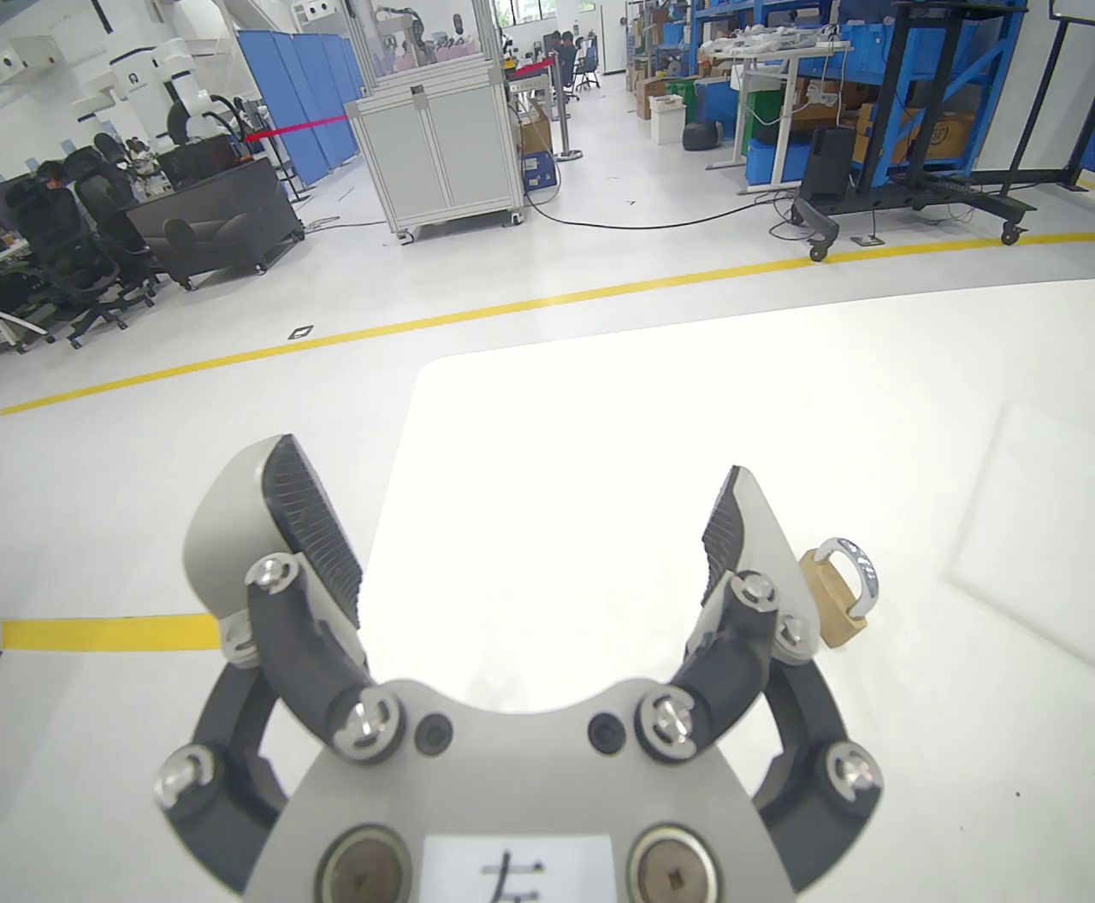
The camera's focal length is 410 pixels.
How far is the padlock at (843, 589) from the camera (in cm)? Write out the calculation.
True size ≈ 4.9 cm
Endpoints: (829, 540), (857, 634)
Size in pixels = √((857 − 829)² + (634 − 540)²) = 98 px
Distance = focal length × true size / size in pixels = 410 × 4.9 / 98 = 20.5 cm
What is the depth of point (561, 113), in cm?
388.2
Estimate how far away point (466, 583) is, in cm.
28.0
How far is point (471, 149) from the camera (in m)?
2.503
